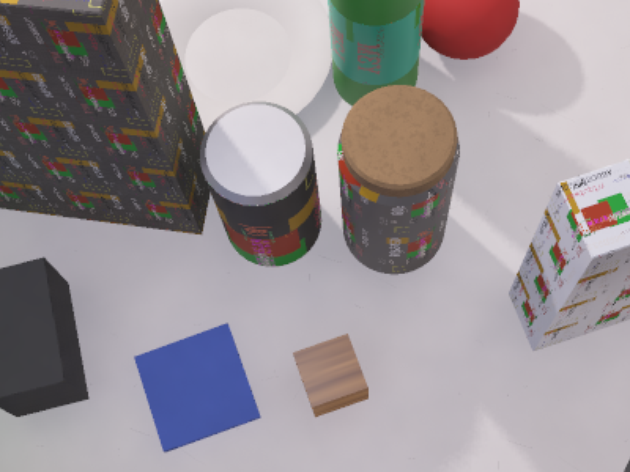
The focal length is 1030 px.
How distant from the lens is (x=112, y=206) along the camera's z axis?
26.77 inches

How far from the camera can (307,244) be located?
26.87 inches

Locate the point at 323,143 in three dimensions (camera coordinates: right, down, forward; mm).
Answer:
(6, -65, 726)

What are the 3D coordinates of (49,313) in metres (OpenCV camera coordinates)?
(-0.166, 0.049, 0.633)

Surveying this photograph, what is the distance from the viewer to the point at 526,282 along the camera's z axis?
625 millimetres

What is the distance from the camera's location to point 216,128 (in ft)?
1.965

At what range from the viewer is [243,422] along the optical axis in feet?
2.153

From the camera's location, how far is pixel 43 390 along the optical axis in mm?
625

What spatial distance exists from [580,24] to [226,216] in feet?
0.996

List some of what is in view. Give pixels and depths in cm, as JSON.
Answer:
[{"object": "can", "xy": [263, 181], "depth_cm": 58.6}, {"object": "plate", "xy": [249, 38], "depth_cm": 75.3}, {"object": "tile", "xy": [196, 387], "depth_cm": 66.5}]

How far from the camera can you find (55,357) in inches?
24.55

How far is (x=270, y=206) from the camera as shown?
59.1 centimetres
